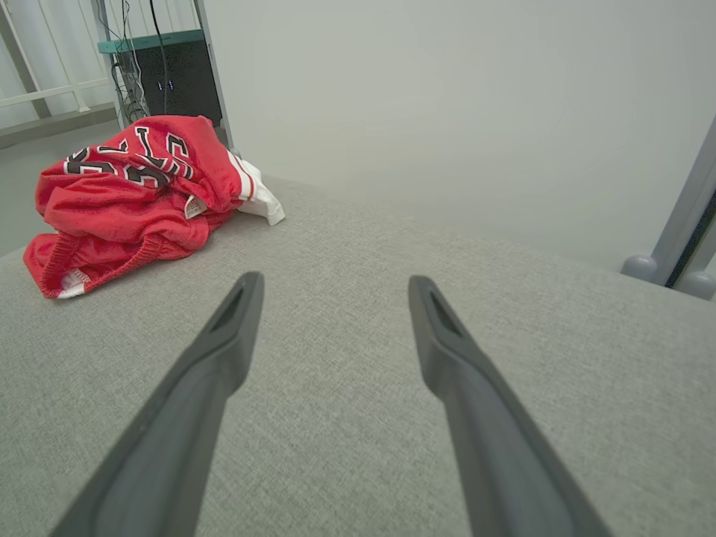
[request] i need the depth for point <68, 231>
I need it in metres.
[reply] It's 0.278 metres away.
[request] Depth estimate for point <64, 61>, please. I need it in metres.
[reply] I'd say 2.395 metres.
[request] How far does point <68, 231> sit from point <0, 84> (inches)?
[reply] 127.4 inches
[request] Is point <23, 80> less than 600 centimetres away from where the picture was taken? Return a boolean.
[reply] True
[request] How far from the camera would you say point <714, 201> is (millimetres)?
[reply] Somewhere near 471 millimetres.
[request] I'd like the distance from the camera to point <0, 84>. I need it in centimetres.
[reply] Roughly 227.1 centimetres from the viewpoint.
